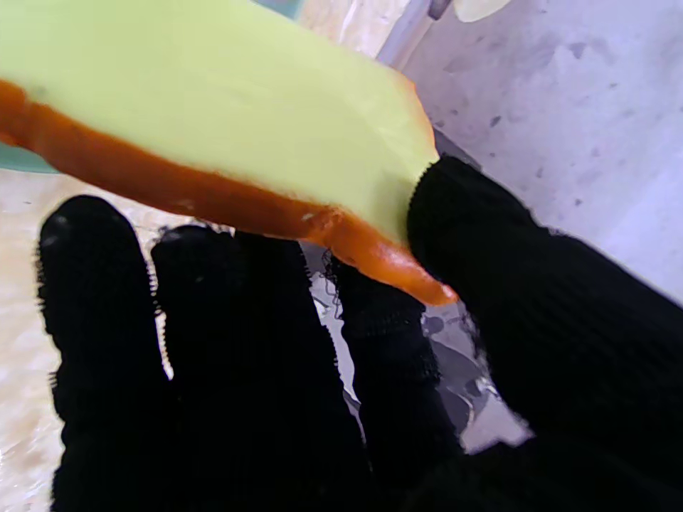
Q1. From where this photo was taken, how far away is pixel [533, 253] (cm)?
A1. 6.1

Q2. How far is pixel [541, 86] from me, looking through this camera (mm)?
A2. 287

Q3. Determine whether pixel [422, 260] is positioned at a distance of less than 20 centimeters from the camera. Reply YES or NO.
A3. YES.

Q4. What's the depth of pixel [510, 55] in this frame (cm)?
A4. 29.3

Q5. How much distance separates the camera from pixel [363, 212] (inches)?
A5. 3.4

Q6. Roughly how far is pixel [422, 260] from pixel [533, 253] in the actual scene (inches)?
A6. 1.0

